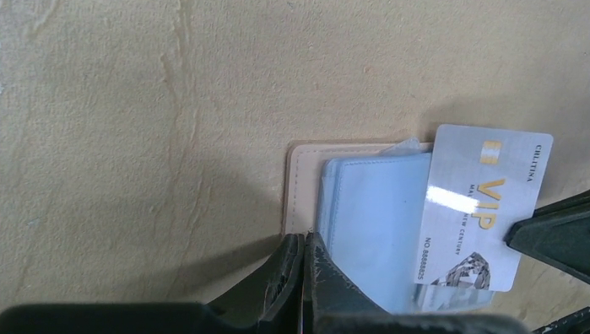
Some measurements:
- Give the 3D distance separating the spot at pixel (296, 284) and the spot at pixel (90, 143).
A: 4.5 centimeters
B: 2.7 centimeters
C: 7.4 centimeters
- C: 7.4 centimeters
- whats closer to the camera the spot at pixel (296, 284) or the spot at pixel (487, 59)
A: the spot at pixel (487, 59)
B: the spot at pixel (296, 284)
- B: the spot at pixel (296, 284)
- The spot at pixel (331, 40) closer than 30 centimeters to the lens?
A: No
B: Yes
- B: Yes
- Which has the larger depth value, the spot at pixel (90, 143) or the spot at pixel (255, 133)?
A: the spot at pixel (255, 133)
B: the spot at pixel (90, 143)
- A: the spot at pixel (255, 133)
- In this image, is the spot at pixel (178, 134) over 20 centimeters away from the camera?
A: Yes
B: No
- B: No
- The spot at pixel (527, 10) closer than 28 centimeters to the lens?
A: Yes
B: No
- A: Yes
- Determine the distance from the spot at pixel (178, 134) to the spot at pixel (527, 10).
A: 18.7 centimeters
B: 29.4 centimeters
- A: 18.7 centimeters
